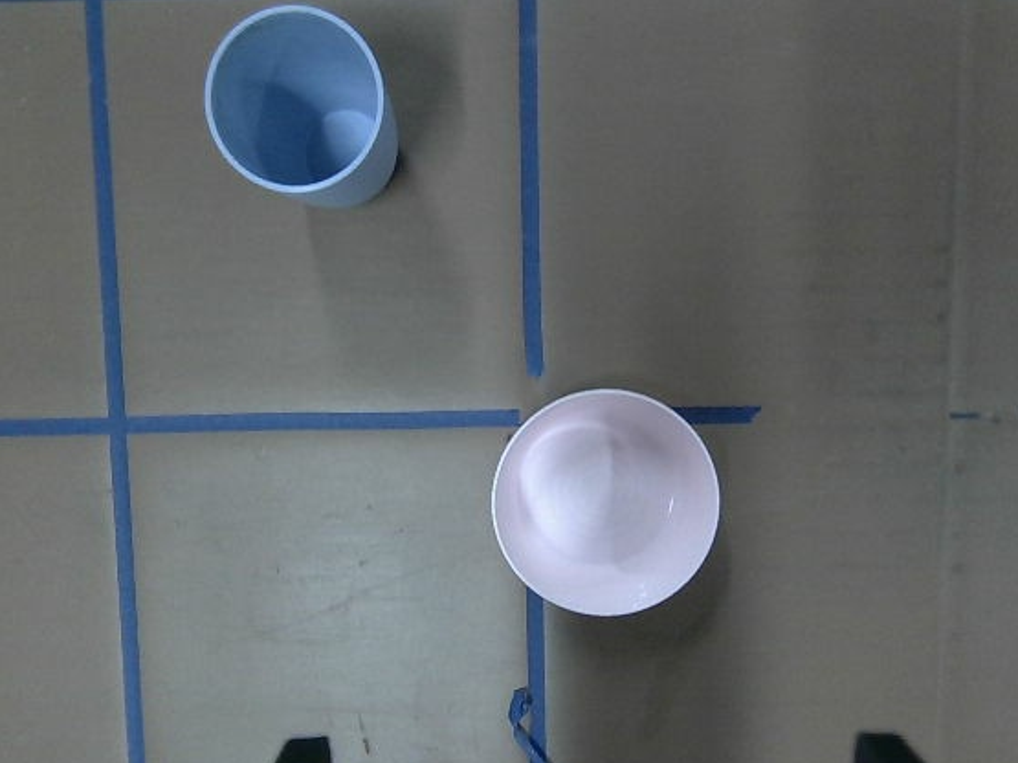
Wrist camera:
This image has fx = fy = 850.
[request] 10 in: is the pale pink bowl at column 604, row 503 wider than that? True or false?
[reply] False
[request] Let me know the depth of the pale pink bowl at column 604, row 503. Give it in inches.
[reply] 19.0 in
